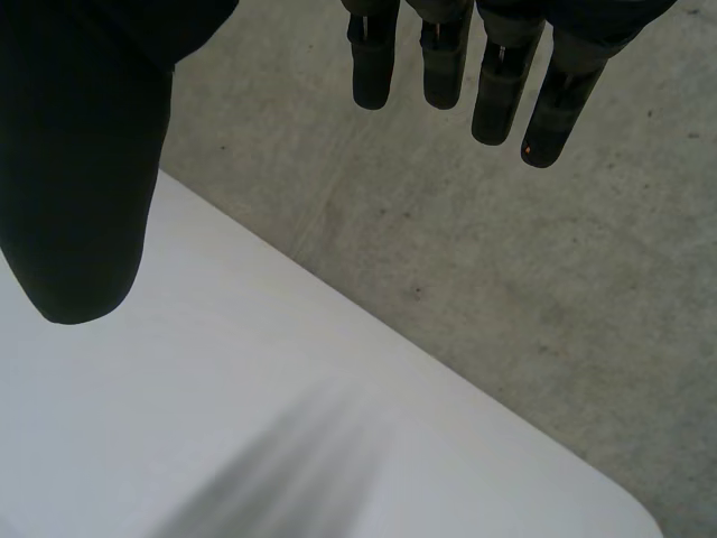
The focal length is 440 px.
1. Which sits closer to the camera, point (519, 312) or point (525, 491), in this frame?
Point (525, 491).
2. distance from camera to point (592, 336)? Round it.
25 inches.
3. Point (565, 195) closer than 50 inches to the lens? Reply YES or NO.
YES.
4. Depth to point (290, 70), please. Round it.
28 inches.
